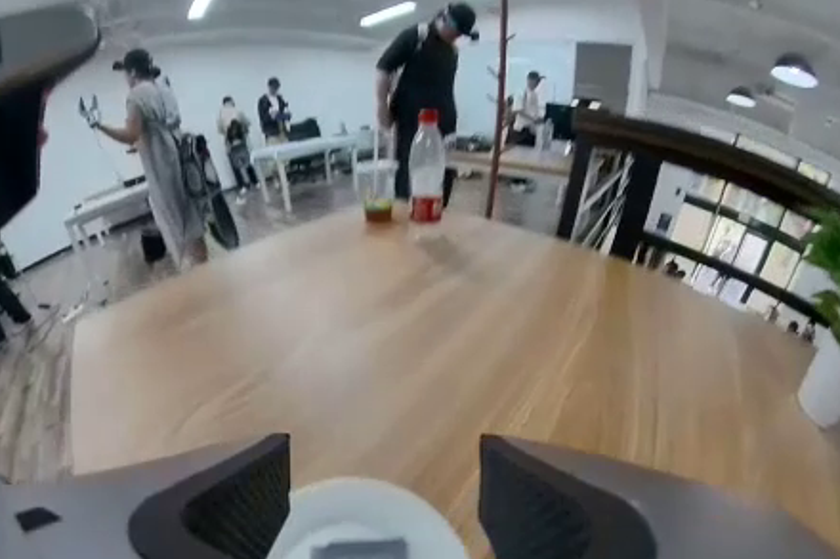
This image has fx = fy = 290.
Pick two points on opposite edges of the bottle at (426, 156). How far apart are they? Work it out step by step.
Actual size ≈ 19.8 cm
Endpoints: (426, 109), (426, 222)
Size in pixels = 222 − 109 = 113 px
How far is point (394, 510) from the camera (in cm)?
16.9
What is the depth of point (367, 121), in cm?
663.7
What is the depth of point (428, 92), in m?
1.600
